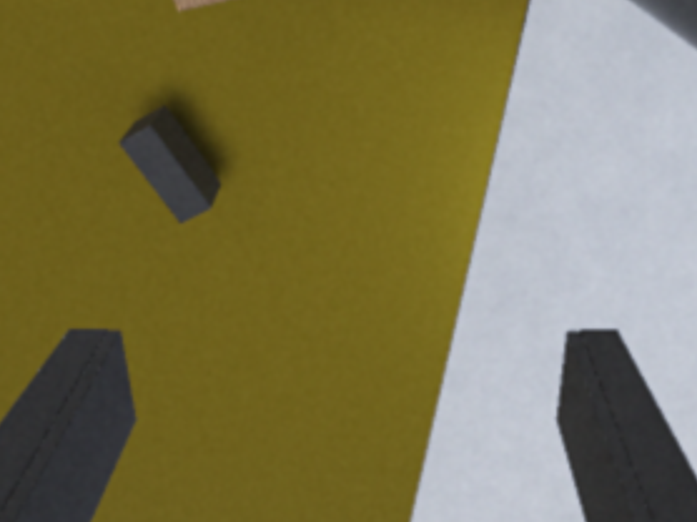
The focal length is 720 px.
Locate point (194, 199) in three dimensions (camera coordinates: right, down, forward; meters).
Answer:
(-0.085, -0.035, 0.403)

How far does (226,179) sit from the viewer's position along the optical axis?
43.1 centimetres

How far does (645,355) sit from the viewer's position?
4.826ft

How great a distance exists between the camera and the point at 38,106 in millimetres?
409

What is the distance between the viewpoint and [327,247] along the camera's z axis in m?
0.456

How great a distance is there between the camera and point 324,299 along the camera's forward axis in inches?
18.83

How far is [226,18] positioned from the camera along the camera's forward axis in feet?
1.238

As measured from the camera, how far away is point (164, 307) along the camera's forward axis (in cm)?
48.5

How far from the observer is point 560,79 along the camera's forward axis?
45.35 inches

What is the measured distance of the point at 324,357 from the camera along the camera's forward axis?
50.5 centimetres
